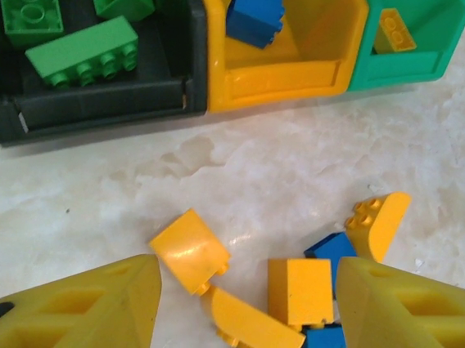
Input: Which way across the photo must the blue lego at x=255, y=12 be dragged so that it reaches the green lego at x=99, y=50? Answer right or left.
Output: left
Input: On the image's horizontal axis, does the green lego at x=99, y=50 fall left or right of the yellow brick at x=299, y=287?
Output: left
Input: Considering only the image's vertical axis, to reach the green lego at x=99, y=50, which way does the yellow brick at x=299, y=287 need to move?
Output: up
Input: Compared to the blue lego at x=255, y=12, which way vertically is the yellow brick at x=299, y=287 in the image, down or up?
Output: down
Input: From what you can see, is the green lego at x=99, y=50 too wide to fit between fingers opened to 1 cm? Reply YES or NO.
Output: YES
